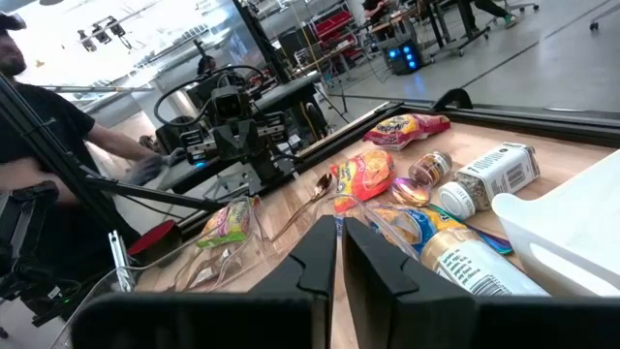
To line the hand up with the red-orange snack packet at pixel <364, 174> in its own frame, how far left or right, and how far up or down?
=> 7.8 centimeters to the right, 12.5 centimeters down.
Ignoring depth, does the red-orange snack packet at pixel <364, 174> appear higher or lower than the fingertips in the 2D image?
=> Higher.
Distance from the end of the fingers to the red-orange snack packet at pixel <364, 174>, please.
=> 41.9 centimeters.
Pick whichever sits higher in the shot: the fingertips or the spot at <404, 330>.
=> The fingertips.
